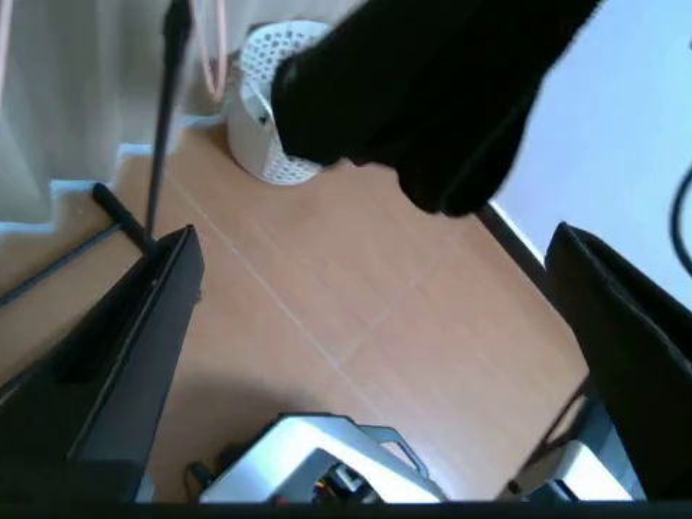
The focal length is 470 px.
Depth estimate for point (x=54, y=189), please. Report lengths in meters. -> 1.169 m
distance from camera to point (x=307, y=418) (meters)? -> 1.018 m
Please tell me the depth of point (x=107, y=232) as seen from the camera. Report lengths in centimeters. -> 118.2 cm
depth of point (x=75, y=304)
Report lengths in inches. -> 43.9 in
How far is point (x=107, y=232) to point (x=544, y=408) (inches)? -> 57.1 in
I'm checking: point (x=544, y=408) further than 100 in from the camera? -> Nope
